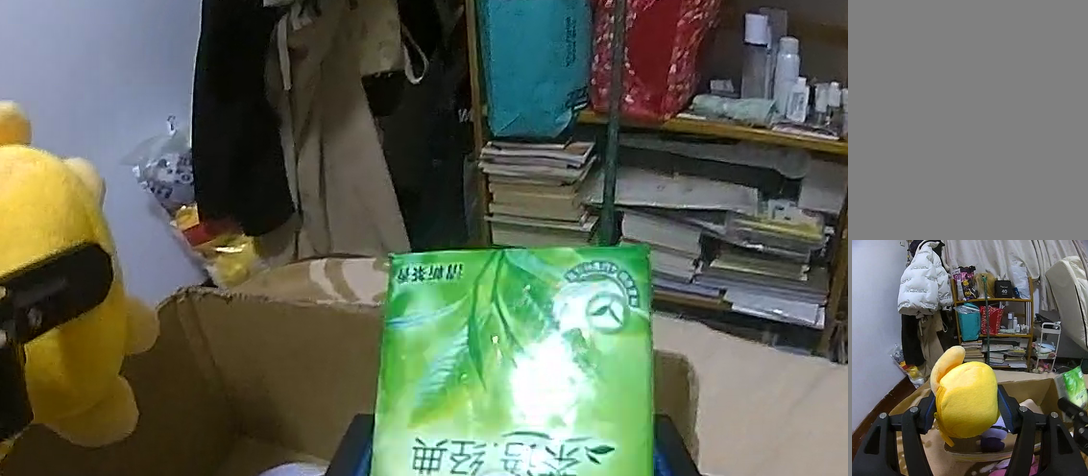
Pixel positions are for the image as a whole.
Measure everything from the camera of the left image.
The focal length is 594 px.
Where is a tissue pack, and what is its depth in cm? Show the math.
Position in the image: (511, 447)
Endpoints: (372, 426), (653, 449)
Apparent size = sqrt((653 - 372)**2 + (449 - 426)**2) = 282 px
Physical size ~ 5.1 cm
Depth = focal length * physical size / apparent size = 594 * 5.1 / 282 = 10.7 cm
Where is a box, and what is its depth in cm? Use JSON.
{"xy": [199, 399], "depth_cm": 28.5}
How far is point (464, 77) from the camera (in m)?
1.131
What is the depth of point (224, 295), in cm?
26.1
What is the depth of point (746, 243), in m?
0.988
